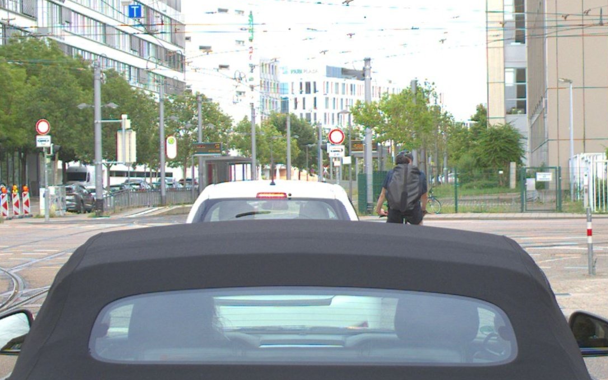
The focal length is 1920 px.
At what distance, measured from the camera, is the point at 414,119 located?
76.5 metres

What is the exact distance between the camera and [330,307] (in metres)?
4.49

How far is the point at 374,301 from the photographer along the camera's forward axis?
14.9 ft

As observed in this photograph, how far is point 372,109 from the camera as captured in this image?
7785cm

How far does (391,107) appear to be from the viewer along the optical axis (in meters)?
77.1

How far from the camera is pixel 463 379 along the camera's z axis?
173 inches

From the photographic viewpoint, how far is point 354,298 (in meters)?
4.49

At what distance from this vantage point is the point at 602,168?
2783 inches

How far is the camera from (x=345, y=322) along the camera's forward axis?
4.45 meters
